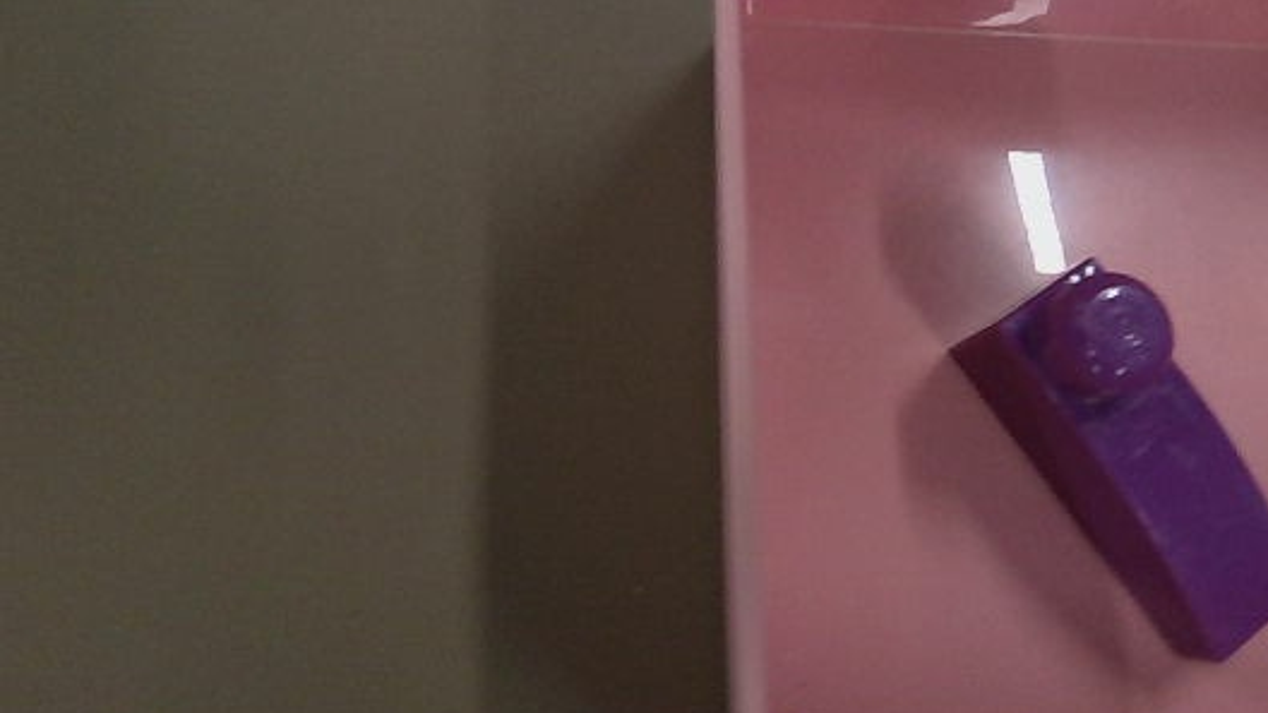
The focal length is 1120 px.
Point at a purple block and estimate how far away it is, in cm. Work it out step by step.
Position in the image: (1074, 370)
Opposite edges: (1035, 298), (1267, 622)
Span in the image = sqrt((1267 - 1035)^2 + (622 - 298)^2) = 398 px
Real span ≈ 9.6 cm
Distance from the camera = focal length * real span / span in the image = 1120 * 9.6 / 398 = 27.0 cm
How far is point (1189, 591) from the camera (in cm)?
25.8
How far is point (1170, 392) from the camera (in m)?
0.260
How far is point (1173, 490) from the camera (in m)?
0.258
